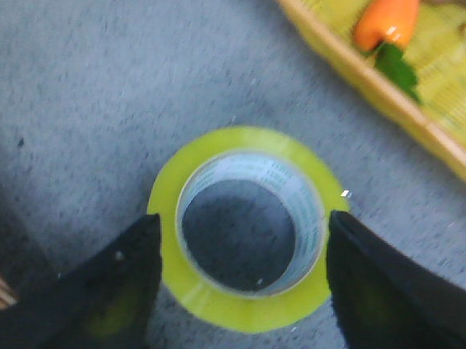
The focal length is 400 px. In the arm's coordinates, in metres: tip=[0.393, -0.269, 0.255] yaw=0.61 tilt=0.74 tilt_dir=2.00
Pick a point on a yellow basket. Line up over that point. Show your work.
Yellow basket: at (456, 123)
Going straight down, the gripper lands at: (209, 276)
Offset right in the picture ≈ 0.184 m
Offset up in the picture ≈ 0.117 m
Picture right, in the arm's axes = (cos(yaw), sin(yaw)) = (cos(0.61), sin(0.61)) = (0.820, 0.573)
Picture up, in the arm's axes = (-sin(yaw), cos(yaw)) = (-0.573, 0.820)
Move = offset right × picture right + offset up × picture up = 0.184 × (0.820, 0.573) + 0.117 × (-0.573, 0.820) = (0.084, 0.201) m
Target = tip + move = (0.393, -0.269) + (0.084, 0.201) = (0.477, -0.068) m
Length of the move = √(0.084² + 0.201²) = 0.218 m
Lined up to begin with (within 0.02 m)? 0.218 ≥ 0.02, so no
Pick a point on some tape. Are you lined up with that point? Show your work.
Tape: at (262, 157)
Going straight down, the gripper lands at: (209, 276)
Offset right in the picture ≈ 0.028 m
Offset up in the picture ≈ 0.066 m
Picture right, in the arm's axes = (cos(yaw), sin(yaw)) = (cos(0.61), sin(0.61)) = (0.820, 0.573)
Picture up, in the arm's axes = (-sin(yaw), cos(yaw)) = (-0.573, 0.820)
Move = offset right × picture right + offset up × picture up = 0.028 × (0.820, 0.573) + 0.066 × (-0.573, 0.820) = (-0.015, 0.070) m
Target = tip + move = (0.393, -0.269) + (-0.015, 0.070) = (0.378, -0.199) m
Length of the move = √((-0.015)² + 0.070²) = 0.072 m
Lined up (within 0.02 m)? 0.072 ≥ 0.02, so no
